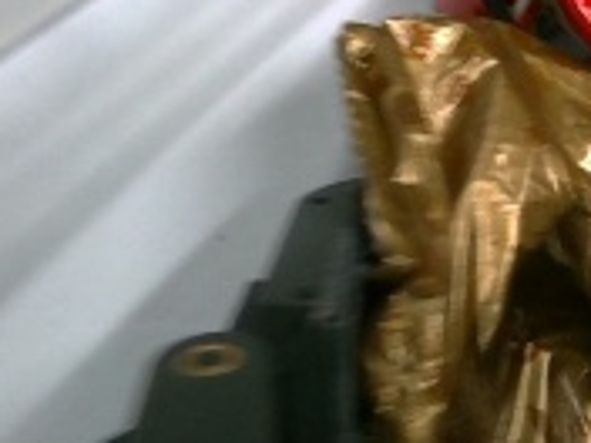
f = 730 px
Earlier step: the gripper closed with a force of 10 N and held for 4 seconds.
Along the viewing direction, how far away is point (x=122, y=343)? Use a full sentence.
The z-distance from the camera to point (x=122, y=343) is 0.106 m.

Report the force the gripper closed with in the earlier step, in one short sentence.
The gripper closed with a force of 10 N.

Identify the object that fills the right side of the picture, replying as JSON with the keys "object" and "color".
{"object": "crumpled foil-like wrapper", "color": "gold"}

Compared to the crumpled gold foil at (x=471, y=145), how much farther from the lens is point (x=236, y=209)? Use a full sentence.
The extra depth of point (x=236, y=209) over the crumpled gold foil at (x=471, y=145) is 0.033 m.

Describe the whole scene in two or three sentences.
A dark gripper part reaches up from the bottom of the view, next to a shiny, wrinkled gold material on the right. Behind them is a pale, smooth surface with soft shadows, and something red shows in the top right corner. The image is somewhat blurry.

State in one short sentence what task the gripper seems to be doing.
The gripper seems to be picking up or handling a crumpled, shiny wrapper.

Point (x=397, y=276) and point (x=139, y=28): how much farther off is the second one? Use a full sentence.
The front-to-back separation from point (x=397, y=276) back to point (x=139, y=28) is 0.049 m.

